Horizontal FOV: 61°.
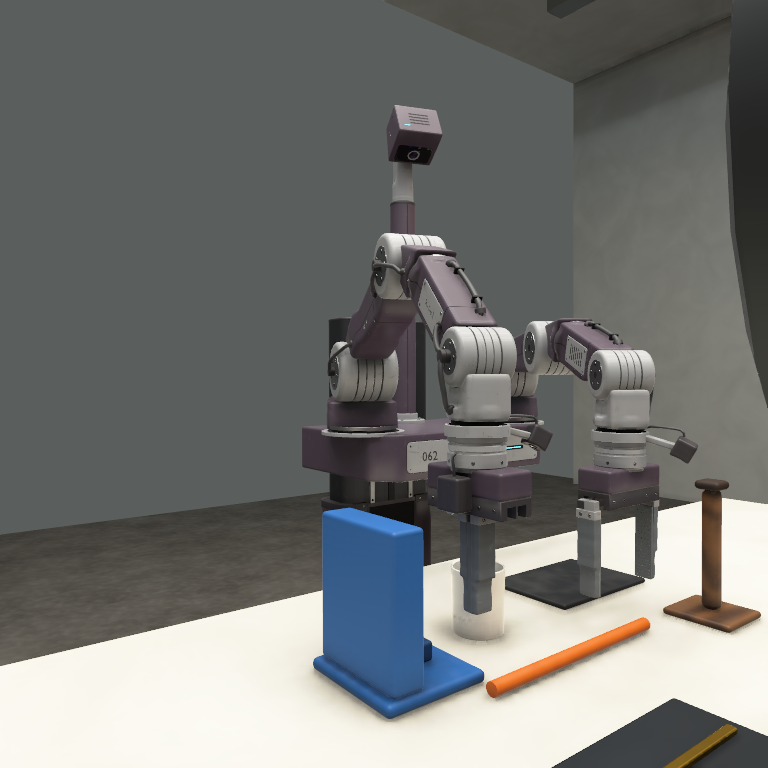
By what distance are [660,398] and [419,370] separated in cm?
541.7

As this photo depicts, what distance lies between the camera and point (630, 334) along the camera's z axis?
6.45m

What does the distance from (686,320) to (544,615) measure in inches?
228.45

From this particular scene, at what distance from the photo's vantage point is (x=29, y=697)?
2.136ft

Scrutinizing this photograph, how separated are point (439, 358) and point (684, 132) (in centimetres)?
639.1

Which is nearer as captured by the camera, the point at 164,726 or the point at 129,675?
the point at 164,726

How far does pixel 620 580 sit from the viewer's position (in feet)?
3.25

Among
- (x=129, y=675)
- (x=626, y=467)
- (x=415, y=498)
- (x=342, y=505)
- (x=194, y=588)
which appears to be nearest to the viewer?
(x=129, y=675)

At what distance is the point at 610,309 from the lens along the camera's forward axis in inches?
260.72

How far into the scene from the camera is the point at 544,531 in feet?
15.90

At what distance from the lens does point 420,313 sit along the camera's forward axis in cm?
78.8

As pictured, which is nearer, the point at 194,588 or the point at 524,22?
the point at 194,588

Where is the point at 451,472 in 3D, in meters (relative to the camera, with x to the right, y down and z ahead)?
(0.072, 0.095, 0.692)

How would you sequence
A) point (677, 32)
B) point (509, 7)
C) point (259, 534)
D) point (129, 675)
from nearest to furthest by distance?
1. point (129, 675)
2. point (259, 534)
3. point (509, 7)
4. point (677, 32)

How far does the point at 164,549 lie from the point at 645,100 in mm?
5903

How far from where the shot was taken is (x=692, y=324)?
594.4 centimetres

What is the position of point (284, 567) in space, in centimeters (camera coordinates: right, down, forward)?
(-60.7, 111.9, 395.2)

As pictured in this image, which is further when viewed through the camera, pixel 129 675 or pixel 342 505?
pixel 342 505

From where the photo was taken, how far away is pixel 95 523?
5162 millimetres

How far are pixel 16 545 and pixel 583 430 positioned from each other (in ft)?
17.36

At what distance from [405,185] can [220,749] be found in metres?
1.07

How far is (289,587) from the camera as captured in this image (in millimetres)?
3576

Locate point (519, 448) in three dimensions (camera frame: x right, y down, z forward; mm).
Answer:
(261, 124, 1247)
